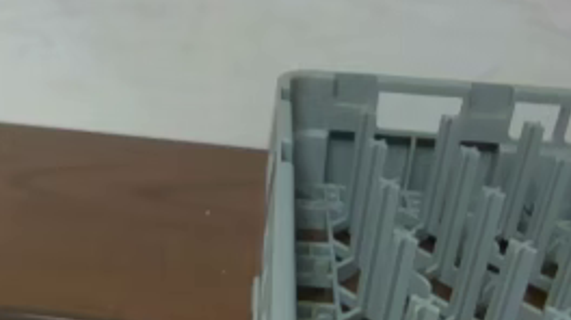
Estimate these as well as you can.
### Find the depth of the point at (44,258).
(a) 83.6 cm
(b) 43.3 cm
b

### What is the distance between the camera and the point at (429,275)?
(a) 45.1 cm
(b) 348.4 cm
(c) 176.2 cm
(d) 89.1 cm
a

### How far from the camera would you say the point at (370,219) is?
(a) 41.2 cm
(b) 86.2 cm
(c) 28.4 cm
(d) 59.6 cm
a

